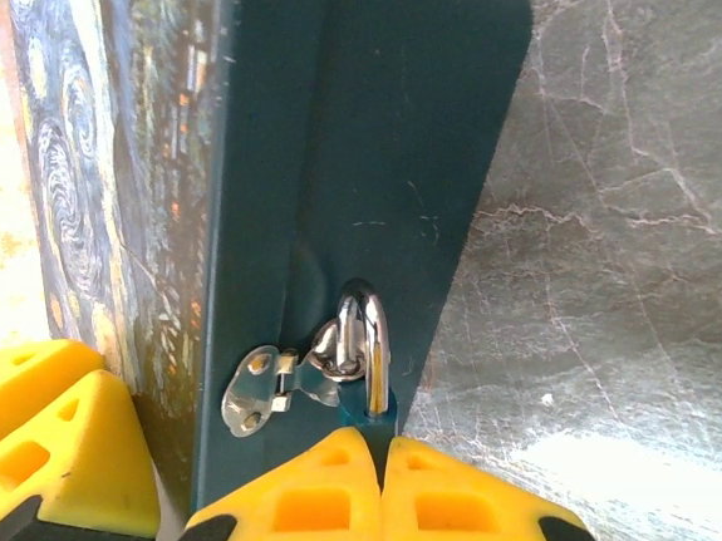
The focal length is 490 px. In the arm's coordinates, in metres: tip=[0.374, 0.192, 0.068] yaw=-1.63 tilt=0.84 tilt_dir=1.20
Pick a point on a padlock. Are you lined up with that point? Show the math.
Padlock: at (374, 348)
Going straight down, the gripper lands at: (529, 383)
Gap right in the image ≈ -0.009 m
Gap up in the image ≈ 0.018 m
Image right, in the arm's axes = (cos(yaw), sin(yaw)) = (cos(-1.63), sin(-1.63)) = (-0.059, -0.998)
Image up, in the arm's axes = (-sin(yaw), cos(yaw)) = (0.998, -0.059)
Move = gap right * image right + gap up * image up = -0.009 * (-0.059, -0.998) + 0.018 * (0.998, -0.059) = (0.018, 0.008) m
Goal = tip + move = (0.374, 0.192) + (0.018, 0.008) = (0.392, 0.200) m
Length of the move = sqrt(0.018^2 + 0.008^2) = 0.01970 m
Lined up (within 0.02 m)? 0.01970 < 0.02, so yes
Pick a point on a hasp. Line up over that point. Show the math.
Hasp: at (264, 388)
Going straight down, the gripper lands at: (529, 383)
Gap right in the image ≈ -0.026 m
Gap up in the image ≈ 0.010 m
Image right, in the arm's axes = (cos(yaw), sin(yaw)) = (cos(-1.63), sin(-1.63)) = (-0.059, -0.998)
Image up, in the arm's axes = (-sin(yaw), cos(yaw)) = (0.998, -0.059)
Move = gap right * image right + gap up * image up = -0.026 * (-0.059, -0.998) + 0.010 * (0.998, -0.059) = (0.012, 0.025) m
Goal = tip + move = (0.374, 0.192) + (0.012, 0.025) = (0.386, 0.217) m
Length of the move = sqrt(0.012^2 + 0.025^2) = 0.028 m
Lined up before the move (within 0.02 m)? 0.028 >= 0.02, so no
